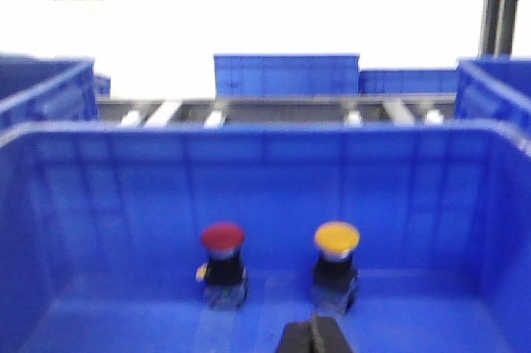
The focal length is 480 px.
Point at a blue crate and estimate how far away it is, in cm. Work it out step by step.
Position in the image: (242, 75)
Edge pixels: (215, 75), (357, 75)
Apparent size = 357 - 215 = 142 px
Actual size ≈ 34.5 cm
Depth = focal length × actual size / apparent size = 480 × 34.5 / 142 = 116.6 cm
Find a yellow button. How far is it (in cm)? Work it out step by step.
Position in the image: (337, 235)
Edge pixels: (316, 233), (358, 241)
Apparent size = √((358 - 316)² + (241 - 233)²) = 43 px
Actual size ≈ 3.6 cm
Depth = focal length × actual size / apparent size = 480 × 3.6 / 43 = 40.2 cm
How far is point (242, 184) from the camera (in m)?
0.421
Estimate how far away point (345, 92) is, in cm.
118.0
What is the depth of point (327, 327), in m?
0.108
